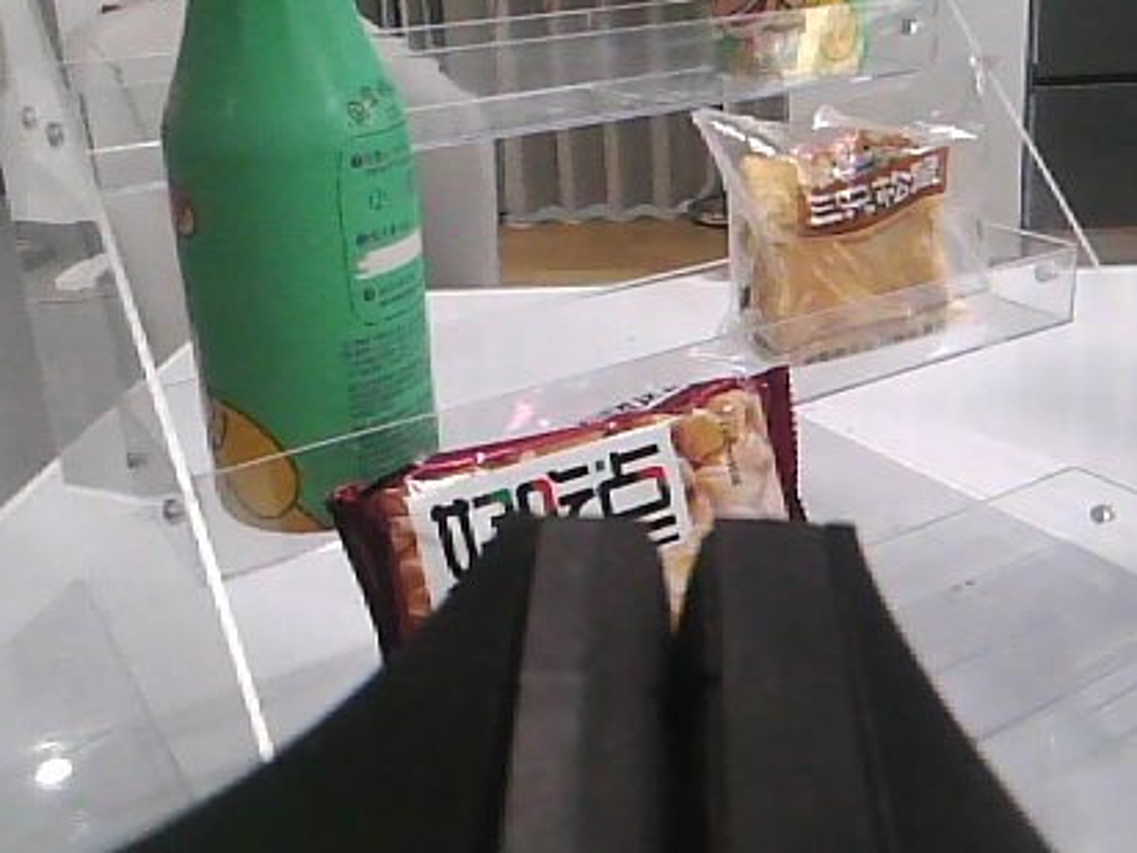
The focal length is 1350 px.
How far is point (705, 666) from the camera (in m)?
0.092
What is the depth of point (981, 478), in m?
0.628
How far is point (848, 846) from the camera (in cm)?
7.5
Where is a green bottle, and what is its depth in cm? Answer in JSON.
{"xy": [288, 161], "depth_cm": 35.0}
